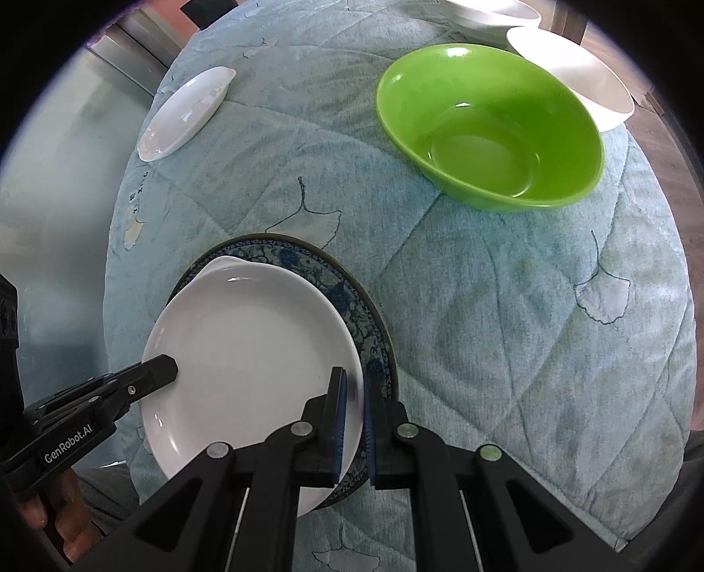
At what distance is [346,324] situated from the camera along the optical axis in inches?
5.30

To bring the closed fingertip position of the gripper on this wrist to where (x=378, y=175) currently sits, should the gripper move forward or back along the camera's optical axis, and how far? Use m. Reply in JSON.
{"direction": "forward", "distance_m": 0.024}

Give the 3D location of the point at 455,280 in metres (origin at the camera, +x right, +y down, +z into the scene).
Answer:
(0.053, -0.013, 0.136)

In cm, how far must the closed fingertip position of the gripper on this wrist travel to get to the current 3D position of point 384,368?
1.5

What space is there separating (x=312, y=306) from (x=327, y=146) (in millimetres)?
116

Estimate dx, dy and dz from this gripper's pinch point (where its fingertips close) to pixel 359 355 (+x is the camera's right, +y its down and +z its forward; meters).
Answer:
(0.001, -0.011, 0.004)

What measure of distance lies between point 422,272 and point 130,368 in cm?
18.4

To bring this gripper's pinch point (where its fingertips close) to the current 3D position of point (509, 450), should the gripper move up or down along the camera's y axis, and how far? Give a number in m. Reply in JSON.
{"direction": "down", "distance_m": 0.046}

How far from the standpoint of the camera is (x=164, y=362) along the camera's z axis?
138mm

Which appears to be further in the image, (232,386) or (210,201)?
(210,201)

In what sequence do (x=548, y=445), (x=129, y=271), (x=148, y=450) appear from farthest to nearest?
1. (x=129, y=271)
2. (x=148, y=450)
3. (x=548, y=445)

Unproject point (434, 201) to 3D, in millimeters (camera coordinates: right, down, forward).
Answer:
(47, -59, 144)

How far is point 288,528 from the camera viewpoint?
0.145 feet

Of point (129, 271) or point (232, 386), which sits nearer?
point (232, 386)

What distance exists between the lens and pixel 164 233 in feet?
0.647

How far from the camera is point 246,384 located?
140 millimetres

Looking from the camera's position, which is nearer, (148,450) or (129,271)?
(148,450)

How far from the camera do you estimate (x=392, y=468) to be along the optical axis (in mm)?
66

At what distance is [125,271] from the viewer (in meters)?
0.210

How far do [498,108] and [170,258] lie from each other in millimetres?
273

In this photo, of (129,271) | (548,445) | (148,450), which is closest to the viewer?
(548,445)

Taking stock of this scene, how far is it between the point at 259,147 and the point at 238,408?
19.1 centimetres

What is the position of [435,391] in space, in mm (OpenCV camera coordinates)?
(43, 46, 132)

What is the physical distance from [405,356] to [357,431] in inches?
1.81

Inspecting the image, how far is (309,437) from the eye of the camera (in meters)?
0.075

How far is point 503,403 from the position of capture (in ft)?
0.401

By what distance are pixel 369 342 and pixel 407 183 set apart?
96 millimetres
